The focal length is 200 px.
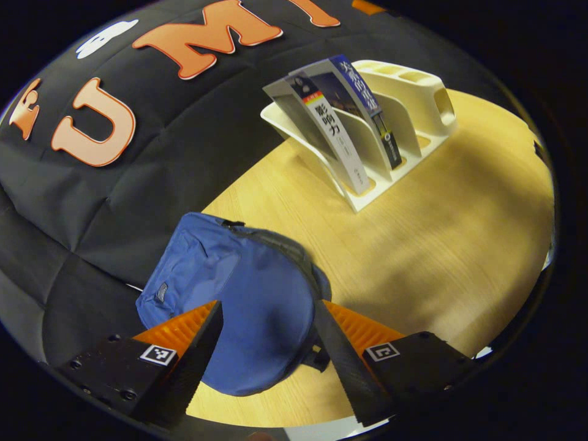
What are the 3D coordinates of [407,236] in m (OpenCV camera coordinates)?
(0.166, 0.025, 0.249)

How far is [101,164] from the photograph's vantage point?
1.229 feet

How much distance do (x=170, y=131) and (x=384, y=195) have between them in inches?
22.38

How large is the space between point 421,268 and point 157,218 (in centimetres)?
79.3

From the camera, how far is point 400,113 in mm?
220

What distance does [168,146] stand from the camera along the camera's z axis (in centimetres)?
46.0

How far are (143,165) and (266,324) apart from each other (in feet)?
2.025

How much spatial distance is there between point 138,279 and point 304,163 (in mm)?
790

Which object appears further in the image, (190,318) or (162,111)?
(162,111)

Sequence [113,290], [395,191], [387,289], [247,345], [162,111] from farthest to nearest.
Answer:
[113,290] > [162,111] > [395,191] > [387,289] > [247,345]

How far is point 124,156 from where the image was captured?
1.337 ft

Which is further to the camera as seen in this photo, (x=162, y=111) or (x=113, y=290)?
(x=113, y=290)

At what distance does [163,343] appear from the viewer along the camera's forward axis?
0.216 feet

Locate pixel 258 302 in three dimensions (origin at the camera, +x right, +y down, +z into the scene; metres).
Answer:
(-0.041, 0.114, 0.217)

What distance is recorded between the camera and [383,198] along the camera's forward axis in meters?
0.298

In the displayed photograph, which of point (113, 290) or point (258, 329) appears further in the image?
point (113, 290)

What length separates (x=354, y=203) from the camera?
0.305m

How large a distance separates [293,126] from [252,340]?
427mm

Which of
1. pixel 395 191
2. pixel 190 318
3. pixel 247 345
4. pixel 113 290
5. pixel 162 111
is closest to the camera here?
pixel 190 318

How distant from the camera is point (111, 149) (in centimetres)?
36.1

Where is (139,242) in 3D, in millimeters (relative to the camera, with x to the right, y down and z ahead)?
(-592, 95, 581)

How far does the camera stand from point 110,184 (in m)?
0.437

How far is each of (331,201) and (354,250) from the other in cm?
12.7
